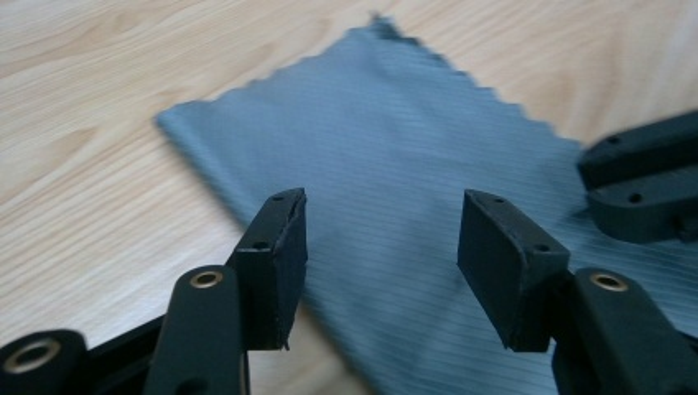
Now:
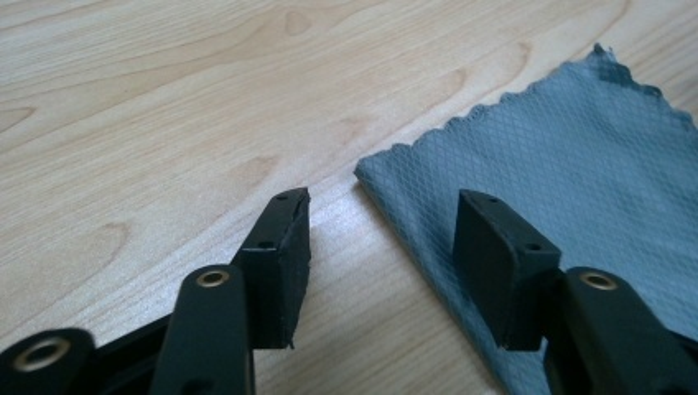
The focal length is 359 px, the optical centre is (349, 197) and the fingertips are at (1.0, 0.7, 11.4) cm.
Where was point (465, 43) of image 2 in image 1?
[273, 24]
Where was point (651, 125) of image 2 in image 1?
[418, 67]
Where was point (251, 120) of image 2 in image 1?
[75, 102]
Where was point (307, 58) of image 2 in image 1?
[132, 49]
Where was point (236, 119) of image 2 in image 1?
[61, 102]
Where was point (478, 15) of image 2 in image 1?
[287, 2]
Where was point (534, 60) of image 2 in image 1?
[331, 31]
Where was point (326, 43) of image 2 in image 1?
[152, 35]
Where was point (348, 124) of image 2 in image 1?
[164, 95]
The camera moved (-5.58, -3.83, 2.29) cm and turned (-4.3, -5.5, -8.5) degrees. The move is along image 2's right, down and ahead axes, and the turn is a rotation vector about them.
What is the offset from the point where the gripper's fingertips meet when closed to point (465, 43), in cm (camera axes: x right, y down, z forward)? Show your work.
In image 1: (273, 24)
Lens distortion: small
Without the rotation = (273, 24) rotated by (4.3, 5.5, 8.5) degrees = (335, -15)
Shift in x = 335 - 465 = -130 px
Pixels from centre = 335 - 349 = -14 px
Depth = (focal length × move right - pixels from centre × move ahead) / shift = (359 × (-5.58) - (-14) × 2.29) / (-130) = (-2003.22 - (-32.06)) / (-130) = -1971.16 / (-130) = 15.2 cm
Right of the camera = (x - centre x) × depth / focal length = (465 - 349) × 15.2 / 359 = 4.9 cm
Down from the camera = (y - centre y) × depth / focal length = (43 - 197) × 15.2 / 359 = -6.5 cm
Offset = (right, down, depth) - fingertips = (4.9, -6.5, 15.2) - (1.0, 0.7, 11.4) = (3.9, -7.2, 3.8) cm
Is that point where the fingertips would close? no
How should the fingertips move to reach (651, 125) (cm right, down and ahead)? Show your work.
In image 1: (418, 67)
Lens distortion: small
Without the rotation = (418, 67) rotated by (4.3, 5.5, 8.5) degrees = (479, 47)
Shift in x = 479 - 651 = -172 px
Pixels from centre = 479 - 349 = 130 px
Depth = (focal length × move right - pixels from centre × move ahead) / shift = (359 × (-5.58) - 130 × 2.29) / (-172) = (-2003.22 - 297.7) / (-172) = -2300.92 / (-172) = 13.4 cm
Right of the camera = (x - centre x) × depth / focal length = (651 - 349) × 13.4 / 359 = 11.3 cm
Down from the camera = (y - centre y) × depth / focal length = (125 - 197) × 13.4 / 359 = -2.7 cm
Offset = (right, down, depth) - fingertips = (11.3, -2.7, 13.4) - (1.0, 0.7, 11.4) = (10.3, -3.4, 2.0) cm
Is that point where the fingertips would close? no
